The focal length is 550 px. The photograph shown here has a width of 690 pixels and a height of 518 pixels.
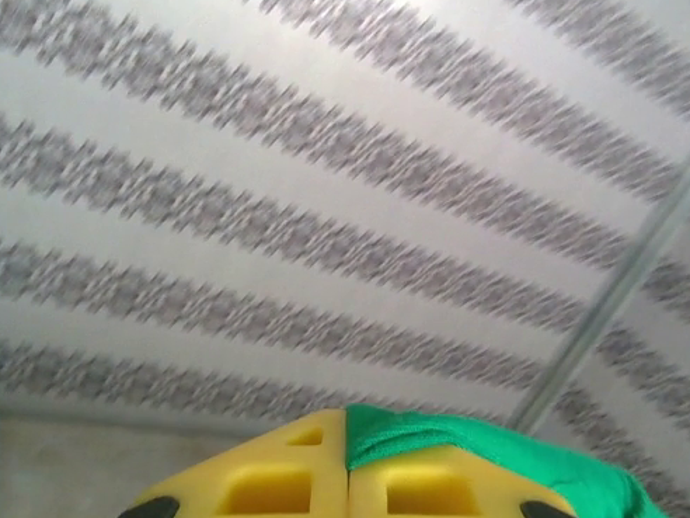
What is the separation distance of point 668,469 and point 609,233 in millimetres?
368

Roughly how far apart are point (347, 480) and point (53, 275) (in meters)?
0.65

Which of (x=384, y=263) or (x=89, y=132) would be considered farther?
(x=384, y=263)

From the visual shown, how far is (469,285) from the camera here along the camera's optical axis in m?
0.86

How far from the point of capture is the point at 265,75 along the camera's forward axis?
0.60 metres

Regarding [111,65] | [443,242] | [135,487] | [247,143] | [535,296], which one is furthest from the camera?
[535,296]

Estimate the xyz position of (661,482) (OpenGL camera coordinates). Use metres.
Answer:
(0.476, -0.335, -0.833)

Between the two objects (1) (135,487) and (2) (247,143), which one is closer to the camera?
(2) (247,143)

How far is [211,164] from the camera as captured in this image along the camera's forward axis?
62.8 cm

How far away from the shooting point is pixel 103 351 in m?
0.70

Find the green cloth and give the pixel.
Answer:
(467, 438)

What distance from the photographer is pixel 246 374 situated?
796mm

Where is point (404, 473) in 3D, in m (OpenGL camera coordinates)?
(0.008, -0.028, -0.073)

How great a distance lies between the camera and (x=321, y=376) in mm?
849

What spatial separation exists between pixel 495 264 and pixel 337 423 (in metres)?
0.80

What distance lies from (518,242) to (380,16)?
41.1cm

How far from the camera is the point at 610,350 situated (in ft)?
3.12

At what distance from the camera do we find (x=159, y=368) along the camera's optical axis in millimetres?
741
